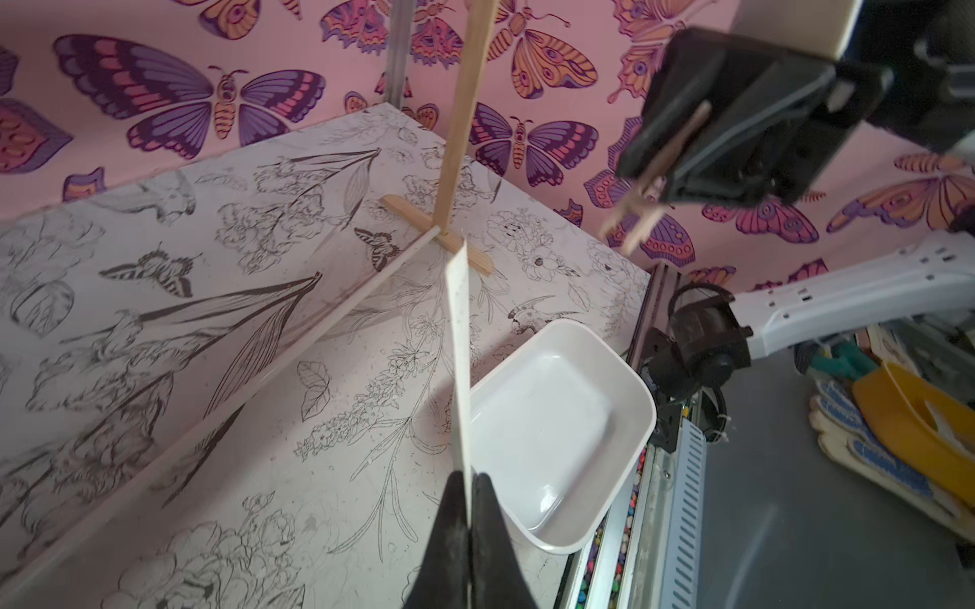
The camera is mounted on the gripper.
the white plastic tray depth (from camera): 0.432 m.
